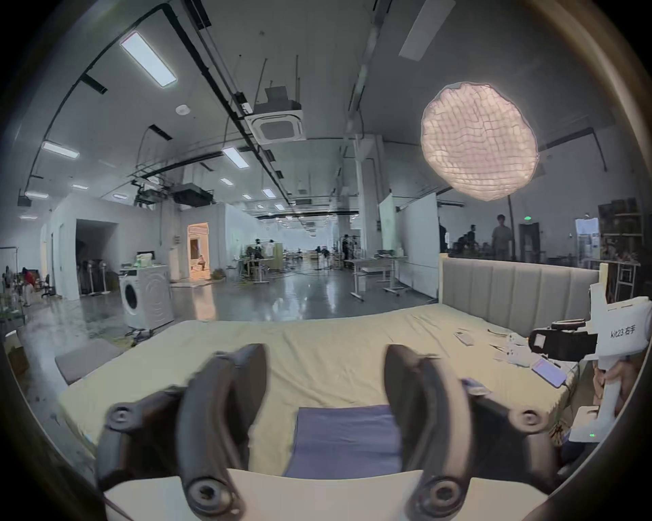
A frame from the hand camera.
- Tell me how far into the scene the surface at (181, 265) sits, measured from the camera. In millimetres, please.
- 6302 millimetres.
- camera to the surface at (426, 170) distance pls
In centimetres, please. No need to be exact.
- 709 centimetres.
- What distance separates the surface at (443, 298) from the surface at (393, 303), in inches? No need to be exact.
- 72 inches.
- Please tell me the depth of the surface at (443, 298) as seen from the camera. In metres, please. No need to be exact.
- 1.27 metres.
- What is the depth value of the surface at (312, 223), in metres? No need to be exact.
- 7.78 metres.
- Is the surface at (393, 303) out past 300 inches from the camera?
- No.
